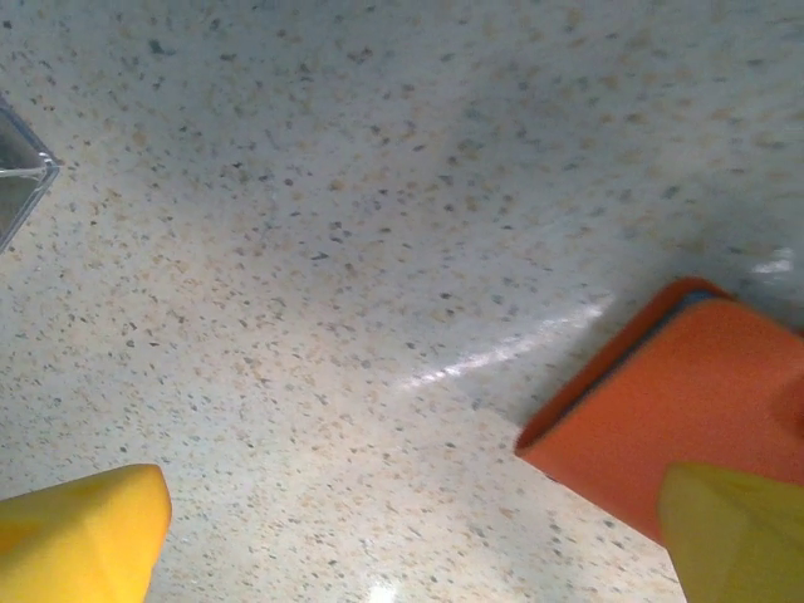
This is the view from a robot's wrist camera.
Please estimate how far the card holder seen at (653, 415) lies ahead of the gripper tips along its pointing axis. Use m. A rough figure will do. 0.03m
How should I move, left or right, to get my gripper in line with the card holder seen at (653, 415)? right
